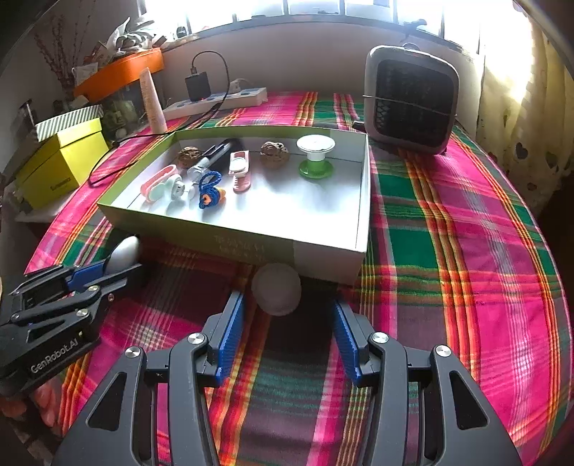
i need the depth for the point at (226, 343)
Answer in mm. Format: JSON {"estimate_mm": 78}
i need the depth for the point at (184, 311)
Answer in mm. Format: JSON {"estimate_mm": 128}
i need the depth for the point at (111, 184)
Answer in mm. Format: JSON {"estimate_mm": 255}
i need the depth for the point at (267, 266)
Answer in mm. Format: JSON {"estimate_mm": 124}
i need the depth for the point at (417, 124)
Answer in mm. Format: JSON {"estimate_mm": 197}
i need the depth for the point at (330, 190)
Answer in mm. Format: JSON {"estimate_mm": 187}
